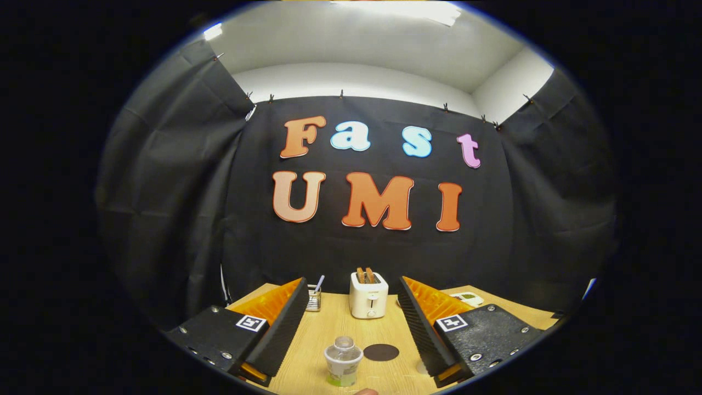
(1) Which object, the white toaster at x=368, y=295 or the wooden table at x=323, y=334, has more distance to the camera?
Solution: The white toaster.
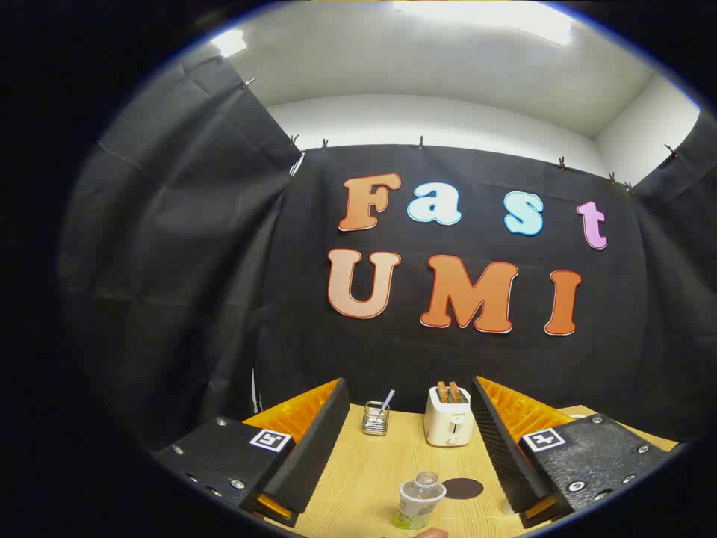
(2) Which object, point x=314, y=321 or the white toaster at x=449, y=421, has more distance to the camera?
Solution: Point x=314, y=321.
